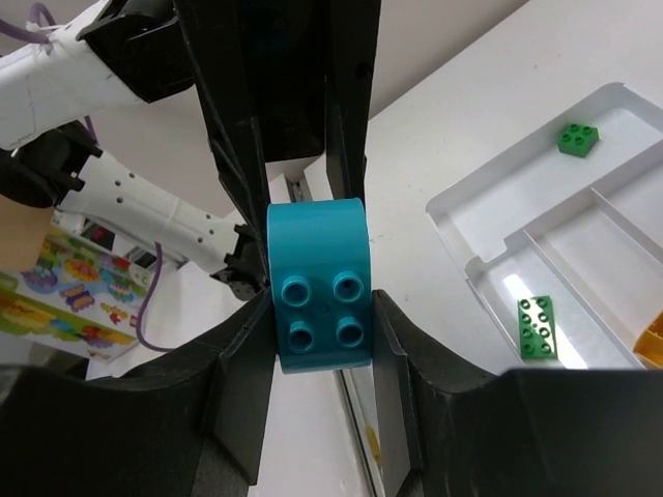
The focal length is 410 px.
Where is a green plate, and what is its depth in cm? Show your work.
Location: (538, 327)
Edges: (534, 296), (539, 361)
Size in pixels = sqrt((539 - 534)^2 + (361 - 296)^2) = 65 px
Physical size: about 6.8 cm
Depth = focal length * physical size / size in pixels = 410 * 6.8 / 65 = 42.9 cm
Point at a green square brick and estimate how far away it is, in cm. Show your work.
Location: (577, 138)
Edges: (573, 155), (582, 124)
Size in pixels = sqrt((582 - 573)^2 + (155 - 124)^2) = 32 px
Physical size: about 4.0 cm
Depth = focal length * physical size / size in pixels = 410 * 4.0 / 32 = 51.2 cm
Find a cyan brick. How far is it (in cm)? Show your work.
Location: (316, 295)
Edges: (315, 201), (327, 369)
Size in pixels = sqrt((327 - 315)^2 + (369 - 201)^2) = 168 px
Physical size: about 5.7 cm
Depth = focal length * physical size / size in pixels = 410 * 5.7 / 168 = 13.9 cm
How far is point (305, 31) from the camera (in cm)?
17.7
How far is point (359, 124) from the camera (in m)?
0.177
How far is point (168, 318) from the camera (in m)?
0.815
